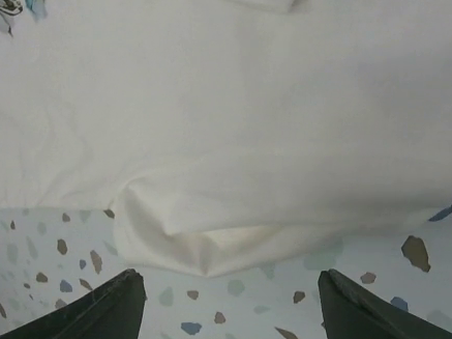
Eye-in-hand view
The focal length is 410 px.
Guess how far the cloth near <253, 117> is from the lens. Give it in centimetres. Digits only.
Answer:
20.6
If you want to line up with the cloth near <253, 117>, is it a left or a right move?
Answer:
right
